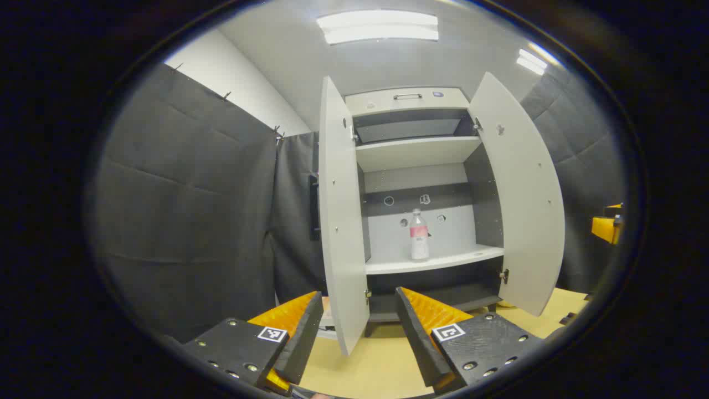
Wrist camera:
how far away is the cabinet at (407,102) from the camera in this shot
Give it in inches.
The camera is 23.7 in from the cabinet at (407,102).

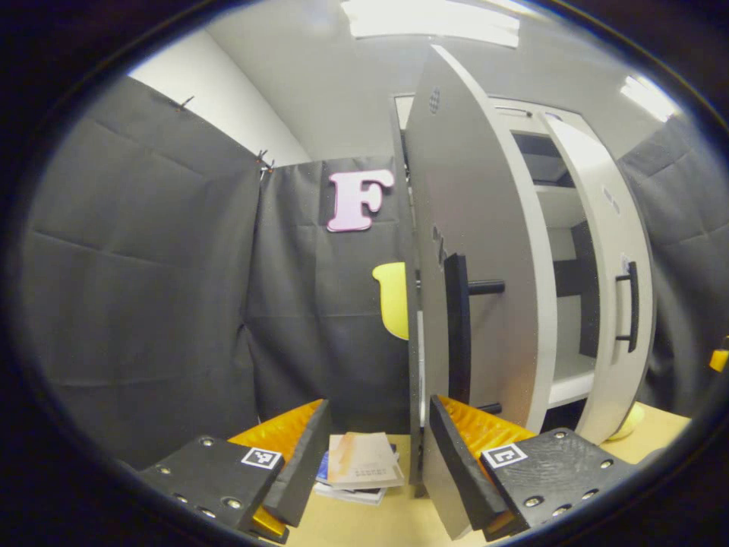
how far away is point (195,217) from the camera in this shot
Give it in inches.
The camera is 27.6 in from point (195,217).

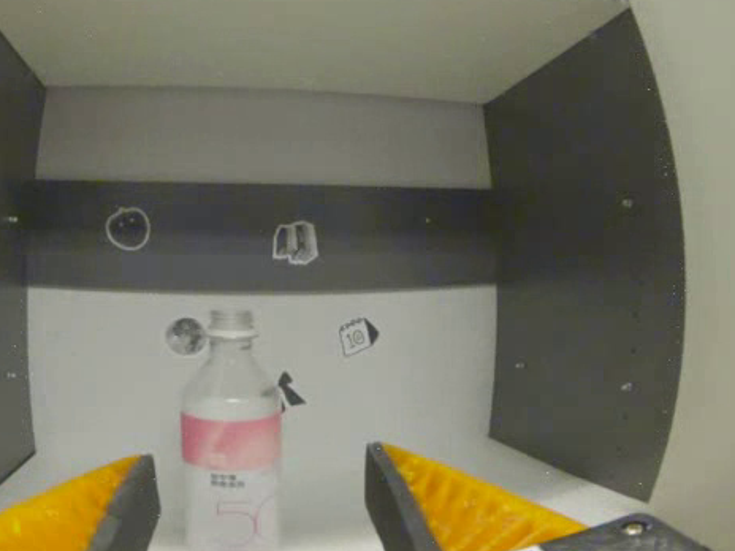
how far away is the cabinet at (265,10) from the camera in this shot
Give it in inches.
The camera is 13.4 in from the cabinet at (265,10).

